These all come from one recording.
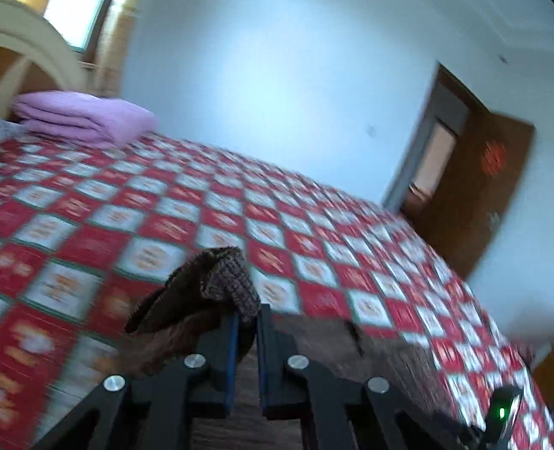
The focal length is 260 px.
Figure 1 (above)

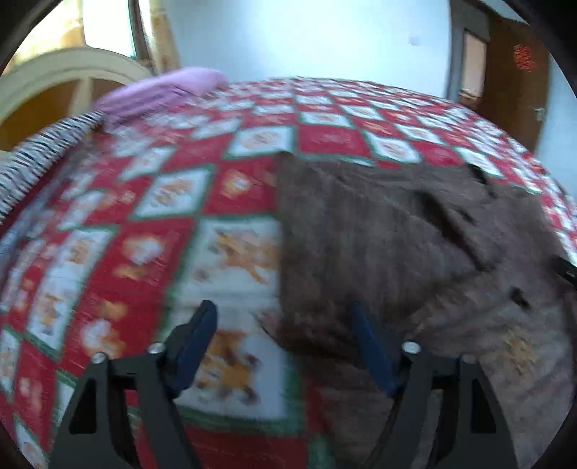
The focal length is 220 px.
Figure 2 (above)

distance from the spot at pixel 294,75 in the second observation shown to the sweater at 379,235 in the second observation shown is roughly one thousand nine hundred thirty-four millimetres
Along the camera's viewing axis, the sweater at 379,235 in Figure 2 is one hundred forty-eight millimetres out.
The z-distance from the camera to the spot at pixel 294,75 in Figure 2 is one thousand four hundred fifty-five millimetres.
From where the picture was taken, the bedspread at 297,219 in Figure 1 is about six hundred ninety-two millimetres away.
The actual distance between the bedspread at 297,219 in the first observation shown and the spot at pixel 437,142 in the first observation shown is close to four thousand five hundred thirty-seven millimetres.
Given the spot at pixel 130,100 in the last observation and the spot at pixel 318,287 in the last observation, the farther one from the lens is the spot at pixel 130,100 in the last observation.
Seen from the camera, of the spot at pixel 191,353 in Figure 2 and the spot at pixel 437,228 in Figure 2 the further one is the spot at pixel 437,228 in Figure 2.
